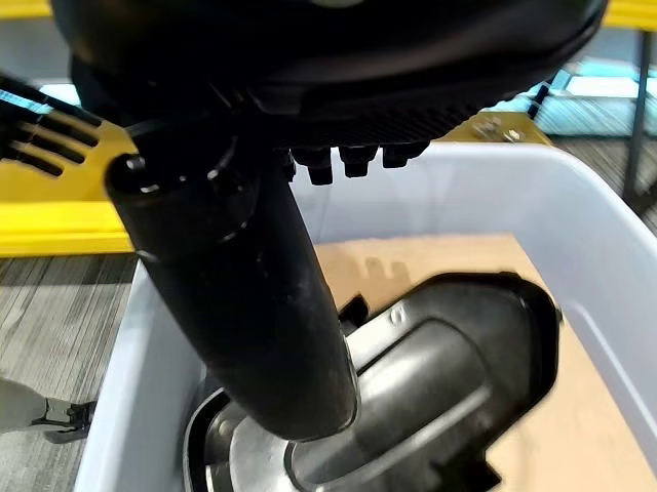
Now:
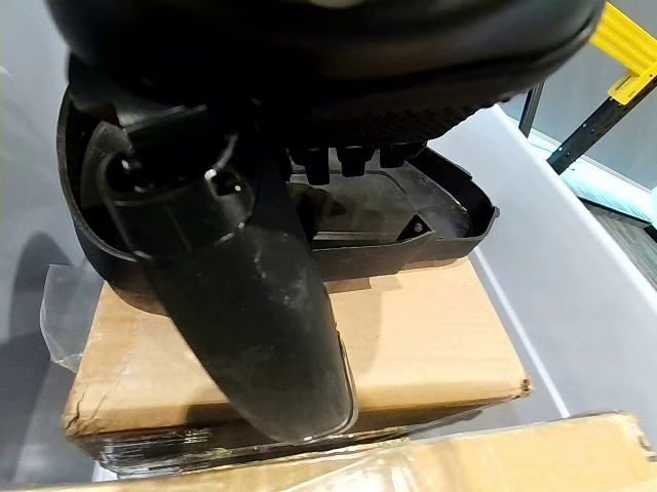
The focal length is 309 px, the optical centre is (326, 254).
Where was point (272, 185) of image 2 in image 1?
on the gripper
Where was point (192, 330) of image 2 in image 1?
on the gripper
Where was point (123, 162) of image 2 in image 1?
on the gripper
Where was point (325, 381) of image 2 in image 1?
on the gripper
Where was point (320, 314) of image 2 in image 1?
on the gripper
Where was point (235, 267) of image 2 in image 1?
on the gripper
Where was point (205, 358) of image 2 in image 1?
on the gripper
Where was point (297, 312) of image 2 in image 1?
on the gripper
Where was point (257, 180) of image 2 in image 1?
on the gripper
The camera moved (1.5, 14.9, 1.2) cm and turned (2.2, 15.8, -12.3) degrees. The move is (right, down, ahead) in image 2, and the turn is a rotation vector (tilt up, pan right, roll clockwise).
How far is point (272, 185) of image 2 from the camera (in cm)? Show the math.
Same point in image 1: it moves with the camera, so can't triangulate
Depth ≈ 6.3 cm
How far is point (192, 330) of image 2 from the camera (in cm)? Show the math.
Same point in image 1: it moves with the camera, so can't triangulate
Depth ≈ 6.5 cm
